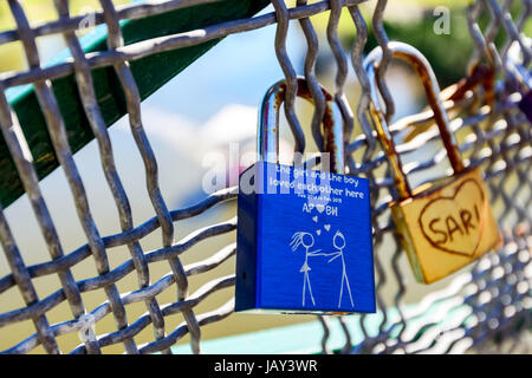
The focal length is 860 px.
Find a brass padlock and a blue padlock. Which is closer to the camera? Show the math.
Brass padlock: at (440, 203), depth ≈ 27.0 cm
Blue padlock: at (302, 228), depth ≈ 22.6 cm
Compare the depths: 22.6 < 27.0
Closer: blue padlock
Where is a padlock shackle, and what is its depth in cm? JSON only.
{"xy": [433, 104], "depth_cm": 28.3}
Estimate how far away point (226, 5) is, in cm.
22.8
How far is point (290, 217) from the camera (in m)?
0.226
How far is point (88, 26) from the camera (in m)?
0.206
